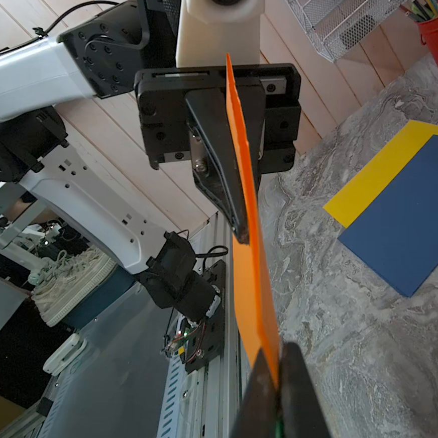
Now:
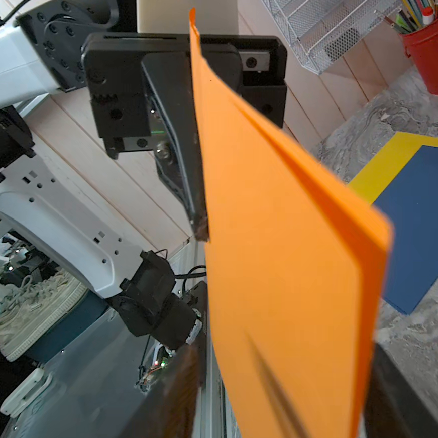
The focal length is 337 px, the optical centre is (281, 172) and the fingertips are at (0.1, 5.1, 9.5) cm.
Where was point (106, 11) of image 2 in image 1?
[138, 32]
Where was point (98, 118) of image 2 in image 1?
[145, 138]
